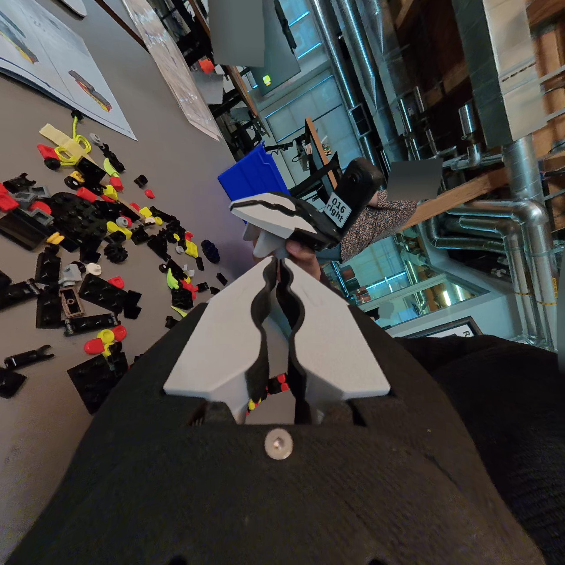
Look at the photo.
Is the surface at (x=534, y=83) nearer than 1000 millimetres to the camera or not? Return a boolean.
False
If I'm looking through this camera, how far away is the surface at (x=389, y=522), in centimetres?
4.0 centimetres
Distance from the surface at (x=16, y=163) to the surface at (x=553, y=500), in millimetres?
428 millimetres
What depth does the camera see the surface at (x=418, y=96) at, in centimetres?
359.7 centimetres
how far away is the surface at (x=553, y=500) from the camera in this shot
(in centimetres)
18.4 centimetres
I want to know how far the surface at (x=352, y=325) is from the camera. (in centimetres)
8.5 centimetres
